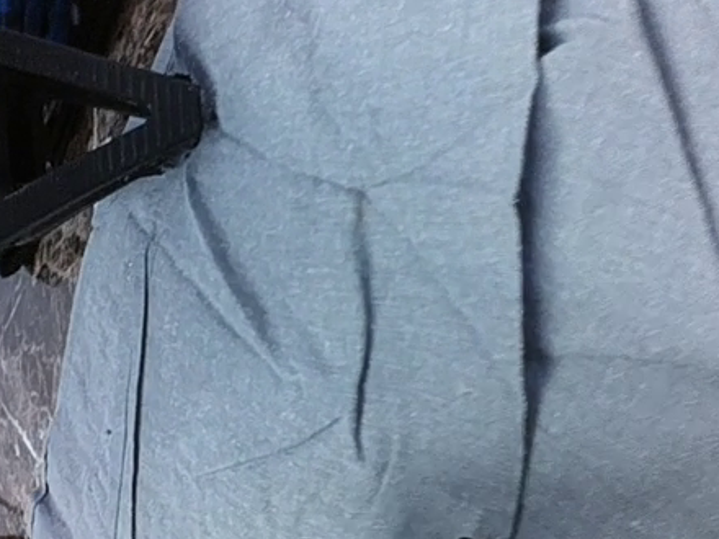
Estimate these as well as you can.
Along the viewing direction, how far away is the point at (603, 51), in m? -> Around 0.090 m.
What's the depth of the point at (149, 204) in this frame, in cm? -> Around 19.2 cm.
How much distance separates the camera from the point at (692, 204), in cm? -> Around 7.7 cm.
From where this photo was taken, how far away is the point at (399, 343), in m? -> Around 0.110 m.
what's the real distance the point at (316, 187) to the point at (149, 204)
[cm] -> Around 8.8 cm.
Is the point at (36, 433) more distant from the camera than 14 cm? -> Yep.
